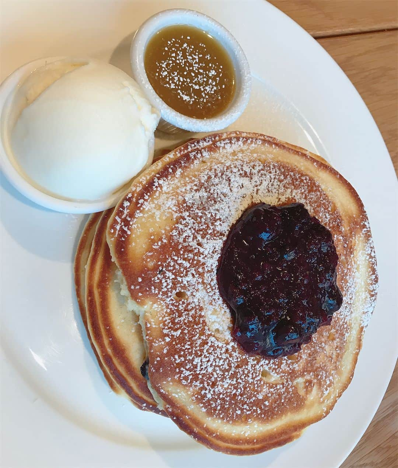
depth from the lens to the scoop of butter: That's 225 mm.
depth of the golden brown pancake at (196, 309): That's 242 mm.
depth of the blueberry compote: That's 237 mm.
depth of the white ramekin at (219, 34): That's 261 mm.
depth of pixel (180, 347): That's 240 mm.
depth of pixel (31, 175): That's 233 mm.
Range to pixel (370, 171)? Looks like 314 mm.
